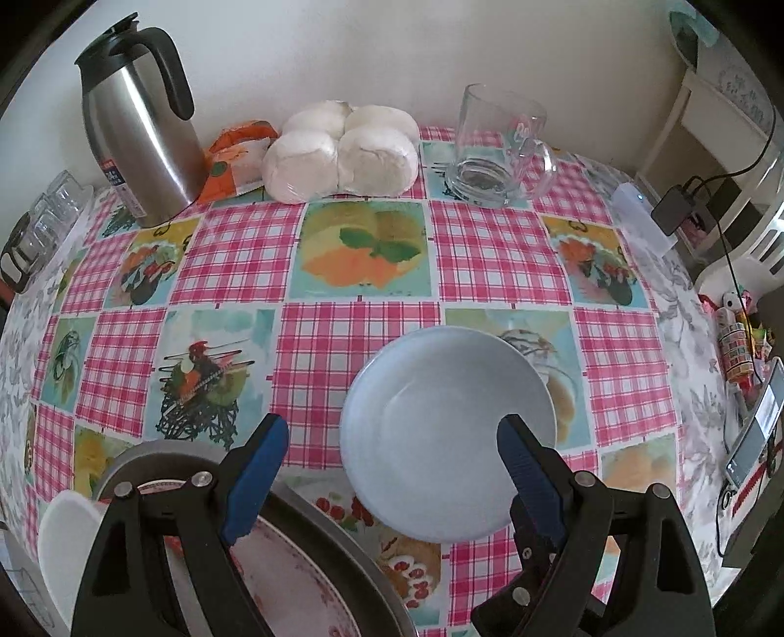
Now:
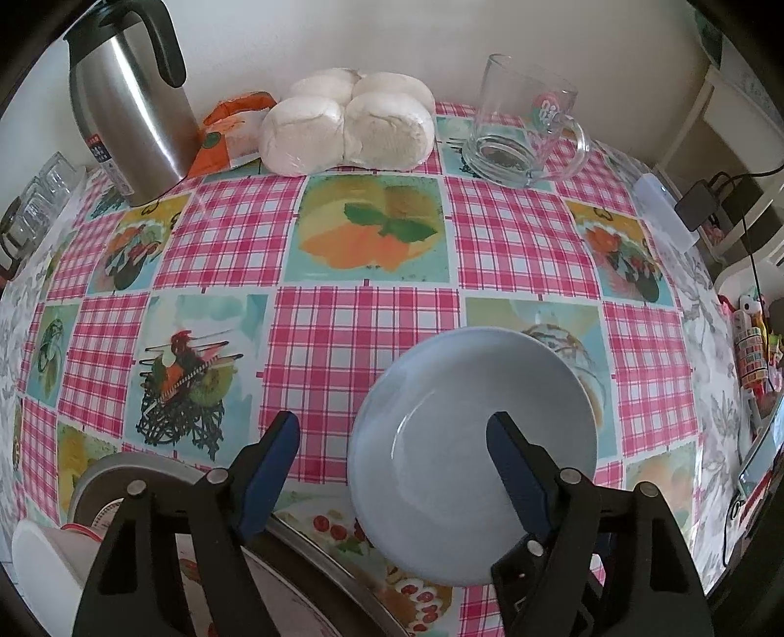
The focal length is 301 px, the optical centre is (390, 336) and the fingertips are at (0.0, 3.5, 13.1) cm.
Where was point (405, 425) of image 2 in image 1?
[392, 413]
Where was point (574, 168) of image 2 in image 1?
[543, 187]
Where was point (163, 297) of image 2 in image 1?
[180, 312]
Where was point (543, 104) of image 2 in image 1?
[518, 126]
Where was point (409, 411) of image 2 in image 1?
[389, 403]
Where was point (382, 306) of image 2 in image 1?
[373, 318]
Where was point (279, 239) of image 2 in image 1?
[283, 261]
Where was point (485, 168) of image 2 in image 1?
[466, 191]
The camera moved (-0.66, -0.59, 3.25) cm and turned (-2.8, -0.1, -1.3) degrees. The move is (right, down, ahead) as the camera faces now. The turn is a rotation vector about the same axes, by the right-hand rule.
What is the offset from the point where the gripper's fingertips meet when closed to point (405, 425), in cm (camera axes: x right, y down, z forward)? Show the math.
Match in image 1: (392, 413)
Lens distortion: small
Without the rotation = (392, 413) rotated by (2.8, 0.1, 1.3) degrees = (391, 398)
Parallax in y = 398 - 425 = -27 px
Pixels from centre = 398 - 336 = 62 px
Depth = (focal length · move down - pixels from centre · move ahead) / parallax = (301 · (-0.59) - 62 · 3.25) / (-27) = (-177.59 - 201.5) / (-27) = -379.09 / (-27) = 14.0 cm
Right of the camera = (x - centre x) · depth / focal length = (405 - 390) · 14.0 / 301 = 0.7 cm
Down from the camera = (y - centre y) · depth / focal length = (425 - 336) · 14.0 / 301 = 4.1 cm
From the fingertips = (right, down, depth) - fingertips = (0.7, 4.1, 14.0) - (0.0, 3.5, 13.1) = (0.7, 0.6, 0.9) cm
Would closing now pinch that exact spot? maybe
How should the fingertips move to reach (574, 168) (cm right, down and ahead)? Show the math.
Match in image 1: (543, 187)
Lens distortion: too large to triangulate
Depth ≈ 17.8 cm
Right of the camera ≈ 14.5 cm
Down from the camera ≈ -13.3 cm
From the fingertips = (right, down, depth) - fingertips = (14.5, -13.3, 17.8) - (0.0, 3.5, 13.1) = (14.5, -16.8, 4.7) cm
Would closing now pinch that exact spot? no
